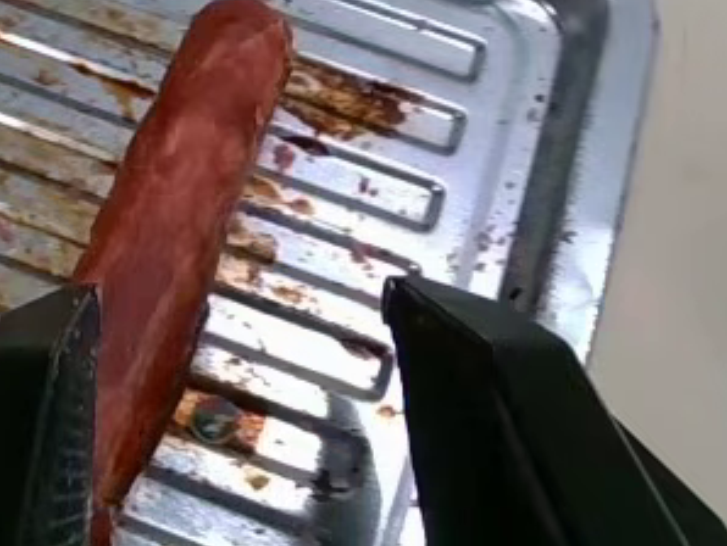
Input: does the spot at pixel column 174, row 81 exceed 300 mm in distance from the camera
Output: no
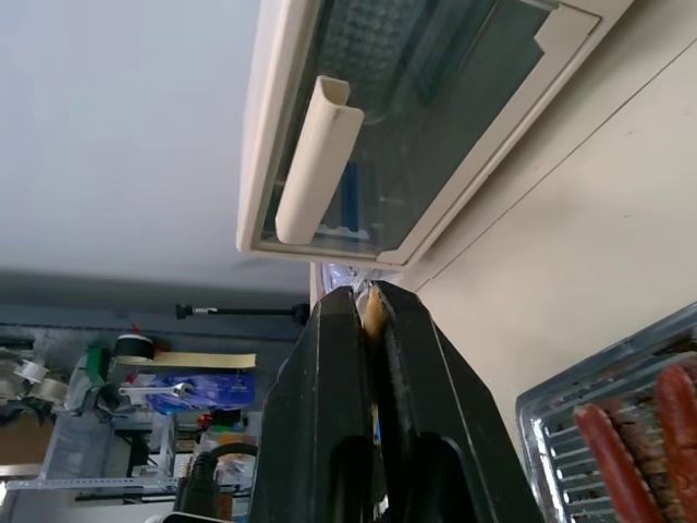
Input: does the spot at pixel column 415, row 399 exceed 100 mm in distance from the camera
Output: no
